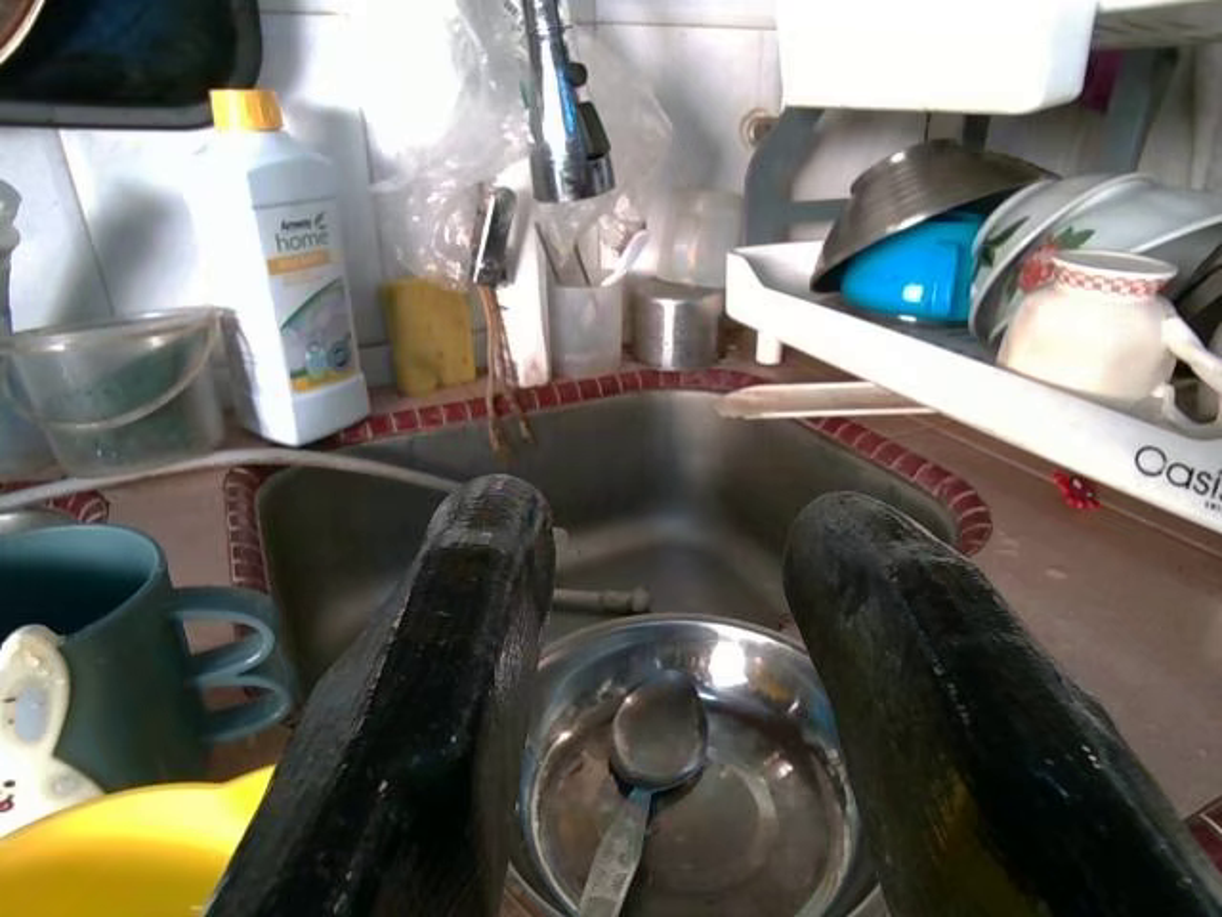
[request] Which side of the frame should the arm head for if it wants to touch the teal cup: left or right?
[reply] left
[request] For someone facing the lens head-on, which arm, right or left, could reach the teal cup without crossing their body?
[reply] right
